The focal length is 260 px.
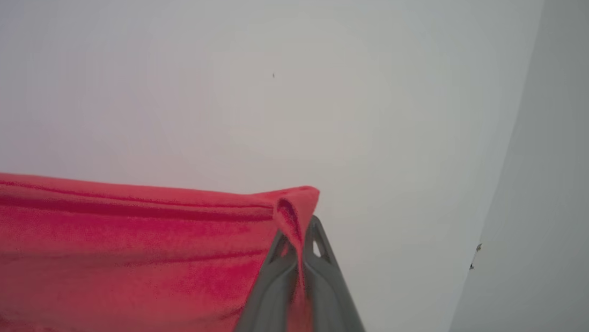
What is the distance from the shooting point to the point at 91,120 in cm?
35.1

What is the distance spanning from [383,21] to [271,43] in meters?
0.142

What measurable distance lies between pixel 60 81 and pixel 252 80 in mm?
248

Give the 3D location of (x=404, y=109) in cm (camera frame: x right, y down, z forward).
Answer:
(14.6, -7.4, 35.1)

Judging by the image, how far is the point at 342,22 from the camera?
1.095 feet

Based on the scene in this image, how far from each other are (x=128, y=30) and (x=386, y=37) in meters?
0.320

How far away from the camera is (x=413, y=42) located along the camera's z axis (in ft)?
1.099

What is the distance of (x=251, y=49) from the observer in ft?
1.107

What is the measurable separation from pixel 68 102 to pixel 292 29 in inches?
12.02

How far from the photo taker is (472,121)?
357 millimetres

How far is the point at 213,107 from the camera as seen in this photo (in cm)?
35.4

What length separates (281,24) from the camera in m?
0.331

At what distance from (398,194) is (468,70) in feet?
0.608

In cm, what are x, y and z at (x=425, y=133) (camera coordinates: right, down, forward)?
(17.8, -4.4, 36.0)

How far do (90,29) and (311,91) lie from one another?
11.28 inches

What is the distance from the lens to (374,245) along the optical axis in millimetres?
395

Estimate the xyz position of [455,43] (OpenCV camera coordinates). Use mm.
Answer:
(204, -155, 334)

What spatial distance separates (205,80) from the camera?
34.6 cm
